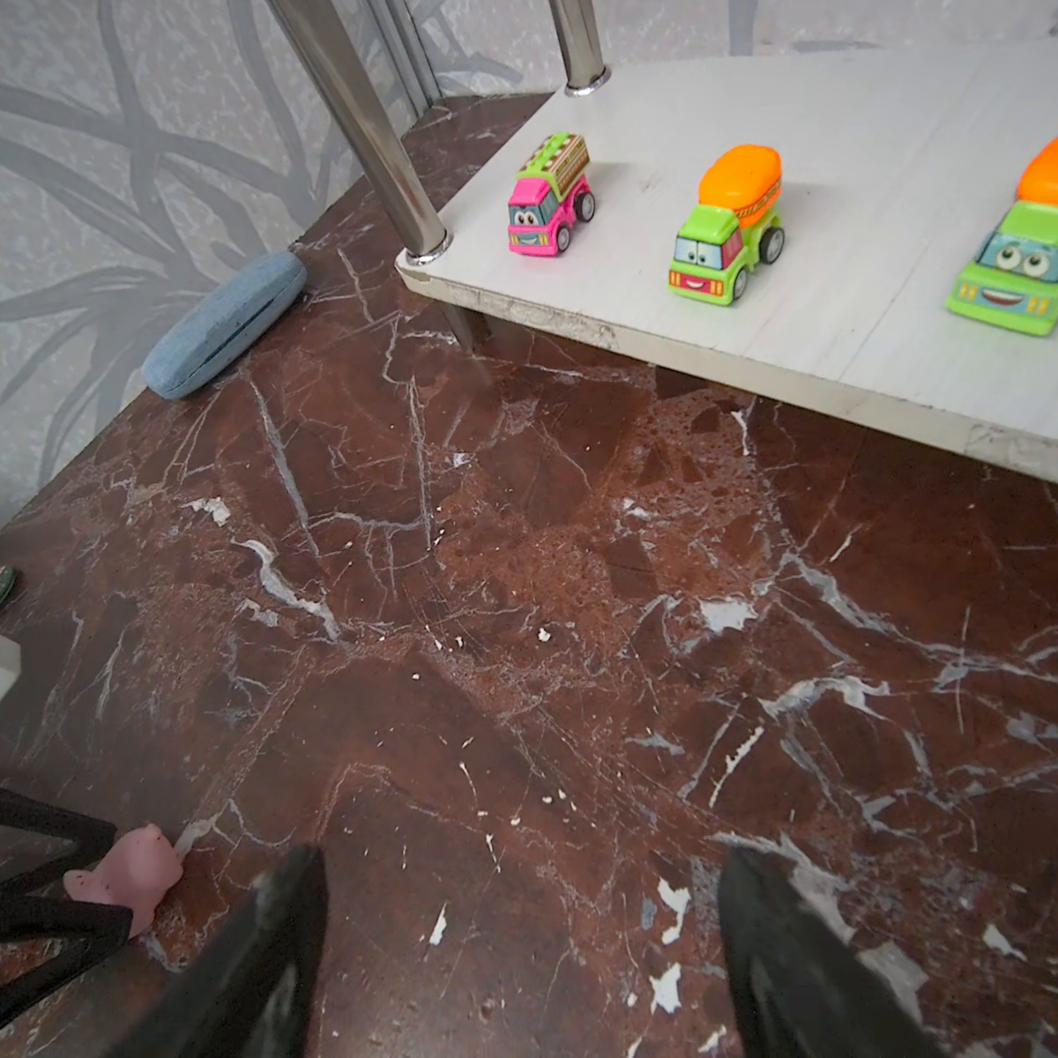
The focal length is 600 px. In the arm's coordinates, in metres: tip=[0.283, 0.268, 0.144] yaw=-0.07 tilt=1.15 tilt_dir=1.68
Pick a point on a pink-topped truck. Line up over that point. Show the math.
Pink-topped truck: pixel (550, 200)
Spot straight below the gripper: (658, 945)
Error right in the picture ≈ 0.009 m (measured in the arm's xy plane; from this camera angle, the point appears left of the landing spot)
Error up in the picture ≈ 0.275 m
Picture right, in the arm's axes = (cos(yaw), sin(yaw)) = (cos(-0.07), sin(-0.07)) = (0.998, -0.070)
Picture up, in the arm's axes = (-sin(yaw), cos(yaw)) = (0.070, 0.998)
Move = error right × picture right + error up × picture up = 0.009 × (0.998, -0.070) + 0.275 × (0.070, 0.998) = (0.028, 0.274) m
Goal = tip + move = (0.283, 0.268) + (0.028, 0.274) = (0.311, 0.542) m
Distance to move = √(0.028² + 0.274²) = 0.275 m
Lined up to begin with (within 0.02 m)? 0.275 ≥ 0.02, so no
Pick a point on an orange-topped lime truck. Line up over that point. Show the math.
Orange-topped lime truck: pixel (1056, 244)
Spot straight below the gripper: (658, 945)
Error right in the picture ≈ 0.151 m
Error up in the picture ≈ 0.143 m
Picture right, in the arm's axes = (cos(yaw), sin(yaw)) = (cos(-0.07), sin(-0.07)) = (0.998, -0.070)
Picture up, in the arm's axes = (-sin(yaw), cos(yaw)) = (0.070, 0.998)
Move = error right × picture right + error up × picture up = 0.151 × (0.998, -0.070) + 0.143 × (0.070, 0.998) = (0.161, 0.132) m
Goal = tip + move = (0.283, 0.268) + (0.161, 0.132) = (0.444, 0.400) m
Distance to move = √(0.161² + 0.132²) = 0.208 m
Lined up to begin with (within 0.02 m)? 0.208 ≥ 0.02, so no
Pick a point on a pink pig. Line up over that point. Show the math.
Pink pig: pixel (139, 868)
Spot straight below the gripper: (658, 945)
Error right in the picture ≈ -0.216 m
Error up in the picture ≈ 0.033 m
Picture right, in the arm's axes = (cos(yaw), sin(yaw)) = (cos(-0.07), sin(-0.07)) = (0.998, -0.070)
Picture up, in the arm's axes = (-sin(yaw), cos(yaw)) = (0.070, 0.998)
Move = error right × picture right + error up × picture up = -0.216 × (0.998, -0.070) + 0.033 × (0.070, 0.998) = (-0.213, 0.048) m
Goal = tip + move = (0.283, 0.268) + (-0.213, 0.048) = (0.070, 0.316) m
Distance to move = √((-0.213)² + 0.048²) = 0.218 m
Lined up to begin with (within 0.02 m)? 0.218 ≥ 0.02, so no
